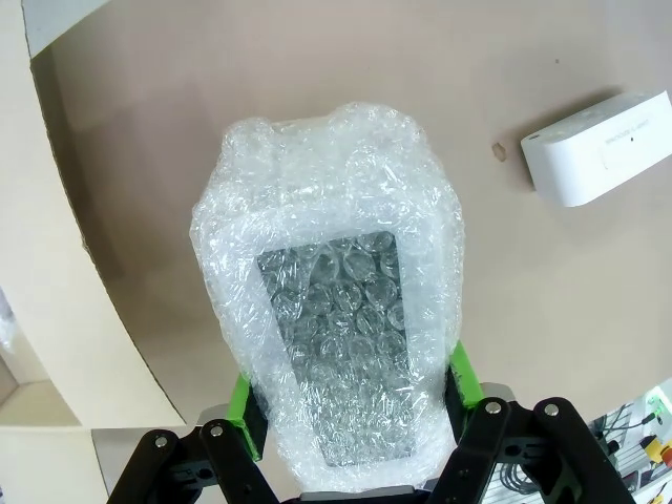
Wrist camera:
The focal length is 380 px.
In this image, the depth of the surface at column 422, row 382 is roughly 0.122 m.
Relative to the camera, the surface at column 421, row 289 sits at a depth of 0.106 m.
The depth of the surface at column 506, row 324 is 0.327 m.
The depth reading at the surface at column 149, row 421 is 0.240 m.
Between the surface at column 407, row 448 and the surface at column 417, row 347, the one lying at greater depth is the surface at column 407, row 448.
